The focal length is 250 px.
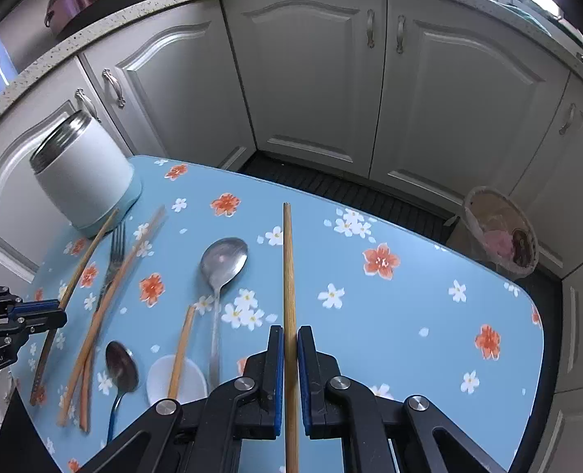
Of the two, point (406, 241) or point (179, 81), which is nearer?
point (406, 241)

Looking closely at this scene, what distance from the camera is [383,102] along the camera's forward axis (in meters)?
0.592

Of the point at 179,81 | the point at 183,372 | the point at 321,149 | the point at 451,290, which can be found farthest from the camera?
the point at 321,149

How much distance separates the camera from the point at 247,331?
0.545 ft

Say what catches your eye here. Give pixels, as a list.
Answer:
- lighter wooden chopstick (289, 266)
- bag (501, 234)

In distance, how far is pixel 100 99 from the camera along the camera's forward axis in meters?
0.359

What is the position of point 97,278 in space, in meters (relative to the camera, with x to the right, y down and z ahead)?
(-0.203, 0.037, 0.204)

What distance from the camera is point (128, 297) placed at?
18.8cm

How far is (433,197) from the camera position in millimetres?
738

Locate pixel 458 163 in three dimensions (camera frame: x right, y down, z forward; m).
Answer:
(0.485, -0.229, 0.600)

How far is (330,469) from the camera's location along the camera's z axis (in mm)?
107

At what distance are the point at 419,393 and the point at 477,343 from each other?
0.207 feet

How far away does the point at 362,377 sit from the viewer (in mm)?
142

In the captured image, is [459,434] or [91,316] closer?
[459,434]

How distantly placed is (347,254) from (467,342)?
0.120m

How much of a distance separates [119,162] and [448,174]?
79.7 centimetres

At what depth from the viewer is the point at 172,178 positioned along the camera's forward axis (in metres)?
0.271

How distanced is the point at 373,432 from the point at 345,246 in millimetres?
158
